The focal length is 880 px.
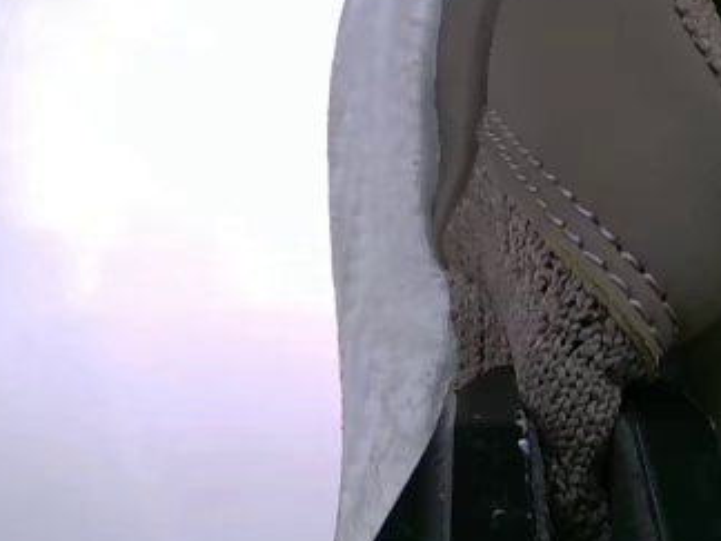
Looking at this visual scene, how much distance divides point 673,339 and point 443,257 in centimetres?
3.7

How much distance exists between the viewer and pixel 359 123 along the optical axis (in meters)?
0.129

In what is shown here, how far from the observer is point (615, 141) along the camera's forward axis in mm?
81

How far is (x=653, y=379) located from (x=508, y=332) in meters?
0.015

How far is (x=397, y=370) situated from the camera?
113 mm

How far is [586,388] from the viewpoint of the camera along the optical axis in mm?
76

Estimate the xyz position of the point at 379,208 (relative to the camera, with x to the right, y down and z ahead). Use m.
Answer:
(0.003, -0.009, 0.123)

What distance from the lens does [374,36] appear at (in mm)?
129

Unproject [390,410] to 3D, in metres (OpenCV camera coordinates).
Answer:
(0.004, 0.018, 0.113)

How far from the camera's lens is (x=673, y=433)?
0.072m

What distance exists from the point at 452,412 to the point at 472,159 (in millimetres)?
32

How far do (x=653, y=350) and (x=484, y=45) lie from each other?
1.60 inches

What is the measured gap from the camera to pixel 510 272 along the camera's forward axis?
8.7cm

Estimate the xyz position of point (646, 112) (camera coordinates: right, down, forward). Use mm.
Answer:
(26, -15, 80)

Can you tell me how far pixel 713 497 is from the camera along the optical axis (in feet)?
0.216

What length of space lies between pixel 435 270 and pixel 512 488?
0.147ft

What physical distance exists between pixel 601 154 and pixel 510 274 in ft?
0.048

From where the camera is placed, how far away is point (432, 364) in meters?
0.106
